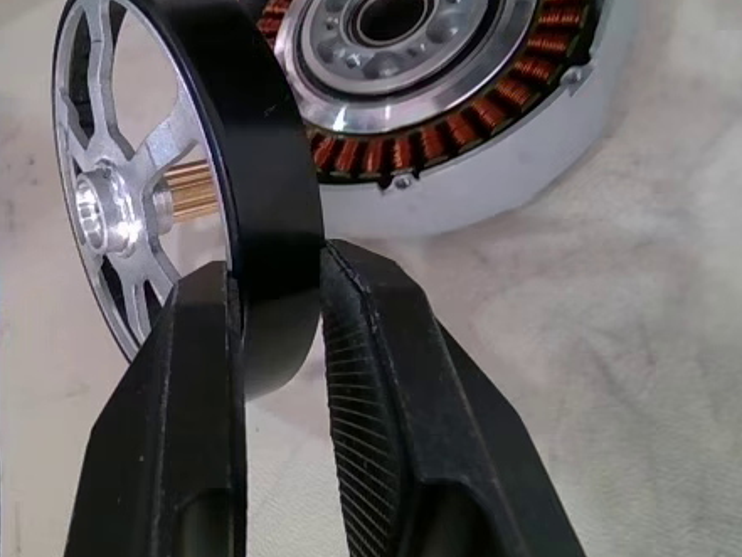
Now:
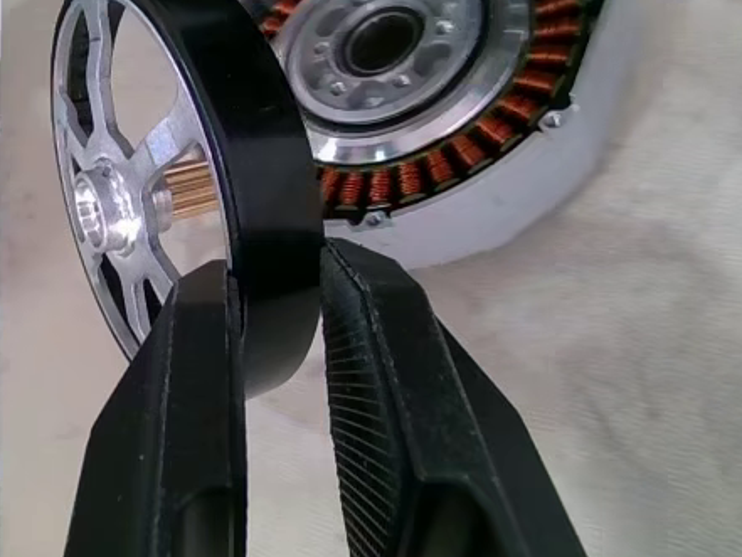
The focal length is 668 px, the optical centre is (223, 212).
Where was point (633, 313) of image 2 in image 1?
[633, 268]
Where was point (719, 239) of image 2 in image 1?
[715, 198]
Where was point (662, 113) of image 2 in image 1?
[663, 80]
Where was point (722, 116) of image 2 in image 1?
[720, 83]
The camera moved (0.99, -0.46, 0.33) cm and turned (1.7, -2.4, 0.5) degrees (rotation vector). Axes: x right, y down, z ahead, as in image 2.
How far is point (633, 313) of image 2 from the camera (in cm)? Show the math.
In image 1: (633, 268)
Lens distortion: small
Corrected for the turn = (633, 268) rotated by (-1.7, 2.4, -0.5) degrees = (674, 286)
Disparity in x = 674 - 633 = 41 px
Pixels from centre = 674 - 223 = 451 px
Depth = (focal length * move right - pixels from centre * move ahead) / disparity = (668 * 0.99 - 451 * 0.33) / 41 = (661.32 - 148.83) / 41 = 512.49 / 41 = 12.5 cm
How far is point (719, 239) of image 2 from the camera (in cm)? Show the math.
In image 1: (715, 198)
Lens distortion: small
Corrected for the turn = (715, 198) rotated by (-1.7, 2.4, -0.5) degrees = (759, 213)
Disparity in x = 759 - 719 = 40 px
Pixels from centre = 759 - 223 = 536 px
Depth = (focal length * move right - pixels from centre * move ahead) / disparity = (668 * 0.99 - 536 * 0.33) / 40 = (661.32 - 176.88) / 40 = 484.44 / 40 = 12.1 cm
